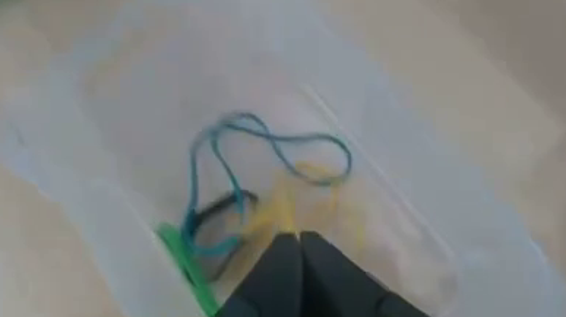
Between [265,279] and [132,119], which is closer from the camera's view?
[265,279]

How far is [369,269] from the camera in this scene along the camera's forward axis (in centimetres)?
23.1

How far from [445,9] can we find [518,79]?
0.168ft

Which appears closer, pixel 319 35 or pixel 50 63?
pixel 319 35

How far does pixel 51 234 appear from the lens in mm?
270

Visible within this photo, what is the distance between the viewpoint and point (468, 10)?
25.4 cm

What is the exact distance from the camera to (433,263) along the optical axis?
0.23m

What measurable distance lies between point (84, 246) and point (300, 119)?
0.469 feet

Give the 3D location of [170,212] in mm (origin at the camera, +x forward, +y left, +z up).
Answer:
(257, 62, -30)

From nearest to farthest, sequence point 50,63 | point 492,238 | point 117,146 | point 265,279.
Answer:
point 265,279 < point 492,238 < point 117,146 < point 50,63

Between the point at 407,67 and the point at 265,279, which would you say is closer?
the point at 265,279

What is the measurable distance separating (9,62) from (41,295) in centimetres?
15.5

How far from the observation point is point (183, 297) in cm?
24.6

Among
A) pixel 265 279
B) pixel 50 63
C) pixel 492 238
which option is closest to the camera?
pixel 265 279

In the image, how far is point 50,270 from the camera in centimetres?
26.5

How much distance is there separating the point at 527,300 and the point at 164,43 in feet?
0.77

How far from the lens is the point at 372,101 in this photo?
9.91 inches

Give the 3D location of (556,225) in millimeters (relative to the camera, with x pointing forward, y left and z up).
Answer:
(223, -123, -31)

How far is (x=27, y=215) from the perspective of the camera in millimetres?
276

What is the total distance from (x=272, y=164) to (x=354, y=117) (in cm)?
4.8

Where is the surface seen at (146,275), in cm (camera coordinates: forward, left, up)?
(25.3, 7.5, -6.4)

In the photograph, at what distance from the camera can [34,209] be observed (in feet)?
0.91

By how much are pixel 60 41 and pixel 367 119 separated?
0.659 ft
